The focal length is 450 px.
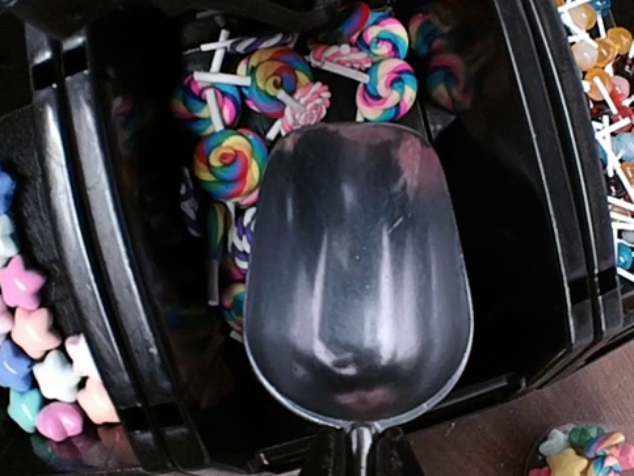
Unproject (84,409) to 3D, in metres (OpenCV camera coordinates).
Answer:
(-0.113, 0.084, 0.185)

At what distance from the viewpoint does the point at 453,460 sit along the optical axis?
0.736 ft

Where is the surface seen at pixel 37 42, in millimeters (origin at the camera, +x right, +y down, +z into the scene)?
(-83, -55, 104)

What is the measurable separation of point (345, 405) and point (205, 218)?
112 millimetres

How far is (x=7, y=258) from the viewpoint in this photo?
183 millimetres

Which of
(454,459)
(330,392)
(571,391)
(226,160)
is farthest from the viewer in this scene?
(571,391)

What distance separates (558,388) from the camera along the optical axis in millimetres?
248

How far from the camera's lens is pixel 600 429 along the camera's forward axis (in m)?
0.210

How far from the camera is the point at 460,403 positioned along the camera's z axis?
155mm

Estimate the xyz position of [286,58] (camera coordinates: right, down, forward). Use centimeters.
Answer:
(-1.4, -7.6, 17.9)

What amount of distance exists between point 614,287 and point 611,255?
0.011m

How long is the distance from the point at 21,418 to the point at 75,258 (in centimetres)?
14.1

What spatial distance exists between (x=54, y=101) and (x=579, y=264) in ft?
0.511

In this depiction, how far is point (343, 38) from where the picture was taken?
0.586 feet

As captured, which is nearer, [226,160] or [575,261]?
[575,261]

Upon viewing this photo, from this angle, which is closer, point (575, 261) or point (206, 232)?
point (575, 261)

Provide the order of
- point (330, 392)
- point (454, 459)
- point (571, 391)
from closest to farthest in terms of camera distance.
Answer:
1. point (330, 392)
2. point (454, 459)
3. point (571, 391)

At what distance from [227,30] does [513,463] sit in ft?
0.930

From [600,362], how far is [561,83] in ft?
0.785

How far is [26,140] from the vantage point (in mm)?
192

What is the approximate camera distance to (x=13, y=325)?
0.184 metres

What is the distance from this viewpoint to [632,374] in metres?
0.264

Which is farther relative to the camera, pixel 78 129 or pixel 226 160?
pixel 226 160
